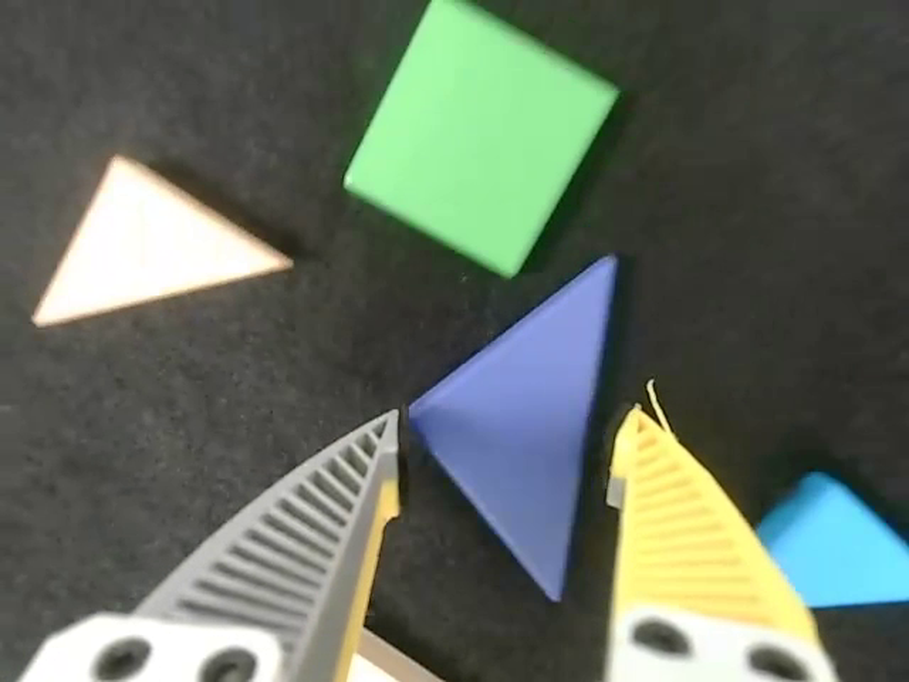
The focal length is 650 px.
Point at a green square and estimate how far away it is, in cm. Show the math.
Position in the image: (487, 120)
Endpoints: (389, 85), (566, 184)
Apparent span = sqrt((566 - 389)^2 + (184 - 85)^2) = 203 px
True span: about 3.4 cm
Depth = focal length * true span / apparent span = 650 * 3.4 / 203 = 10.9 cm
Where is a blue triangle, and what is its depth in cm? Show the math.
Position in the image: (503, 422)
Endpoints: (417, 400), (585, 429)
Apparent span = sqrt((585 - 417)^2 + (429 - 400)^2) = 170 px
True span: about 3.1 cm
Depth = focal length * true span / apparent span = 650 * 3.1 / 170 = 11.9 cm
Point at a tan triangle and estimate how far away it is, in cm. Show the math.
Position in the image: (147, 242)
Endpoints: (131, 160), (163, 296)
Apparent span = sqrt((163 - 131)^2 + (296 - 160)^2) = 140 px
True span: about 2.4 cm
Depth = focal length * true span / apparent span = 650 * 2.4 / 140 = 11.1 cm
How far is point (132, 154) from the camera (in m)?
0.119
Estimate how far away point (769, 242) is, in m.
0.111
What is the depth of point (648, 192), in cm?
11.1
